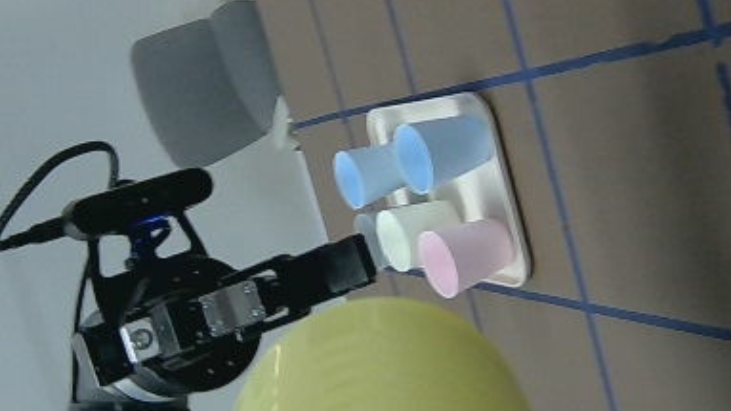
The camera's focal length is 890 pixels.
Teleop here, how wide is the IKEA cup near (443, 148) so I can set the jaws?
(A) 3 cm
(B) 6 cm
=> B
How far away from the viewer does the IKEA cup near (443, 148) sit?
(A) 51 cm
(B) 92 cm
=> B
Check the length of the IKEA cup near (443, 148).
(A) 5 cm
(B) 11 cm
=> B
